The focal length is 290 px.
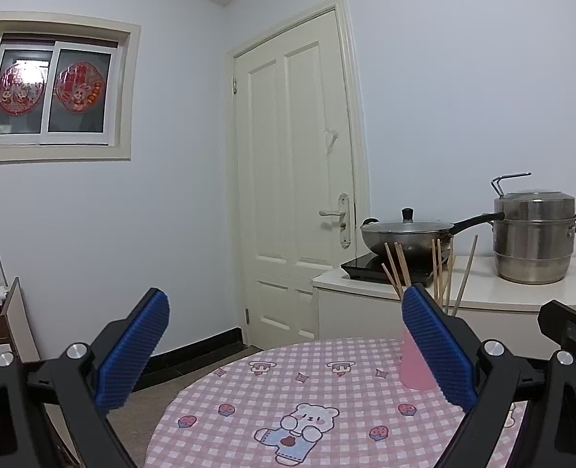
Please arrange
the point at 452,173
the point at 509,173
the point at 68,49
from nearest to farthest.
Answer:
the point at 509,173 → the point at 452,173 → the point at 68,49

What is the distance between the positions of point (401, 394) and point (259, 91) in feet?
5.58

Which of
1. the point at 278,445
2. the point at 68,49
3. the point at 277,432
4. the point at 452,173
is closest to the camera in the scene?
the point at 278,445

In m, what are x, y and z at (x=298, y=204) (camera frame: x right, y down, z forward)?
(0.052, -0.157, 1.538)

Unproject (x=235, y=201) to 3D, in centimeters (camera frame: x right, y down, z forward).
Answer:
(-34.1, -21.0, 187.7)

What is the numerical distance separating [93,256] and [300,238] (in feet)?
3.65

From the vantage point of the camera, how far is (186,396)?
1.387 feet

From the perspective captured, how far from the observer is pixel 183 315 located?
1.71m

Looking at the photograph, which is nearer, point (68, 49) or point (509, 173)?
point (509, 173)

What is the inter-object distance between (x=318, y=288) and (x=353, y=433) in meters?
0.55

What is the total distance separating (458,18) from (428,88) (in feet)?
1.19

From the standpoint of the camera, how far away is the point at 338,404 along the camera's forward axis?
1.318ft

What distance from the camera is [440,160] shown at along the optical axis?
3.318 feet

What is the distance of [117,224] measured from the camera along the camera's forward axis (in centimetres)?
139.5

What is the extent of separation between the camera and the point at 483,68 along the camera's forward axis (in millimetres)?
808

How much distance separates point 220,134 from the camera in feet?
6.04

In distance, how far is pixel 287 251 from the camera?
5.347 ft

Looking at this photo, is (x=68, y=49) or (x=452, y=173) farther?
(x=68, y=49)

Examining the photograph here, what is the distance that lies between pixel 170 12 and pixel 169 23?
10.3cm

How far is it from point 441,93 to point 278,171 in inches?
37.25

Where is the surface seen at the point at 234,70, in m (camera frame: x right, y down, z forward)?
(-0.363, -1.099, 1.748)

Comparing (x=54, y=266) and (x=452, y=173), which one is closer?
(x=452, y=173)

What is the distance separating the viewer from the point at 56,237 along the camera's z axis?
1.14 m
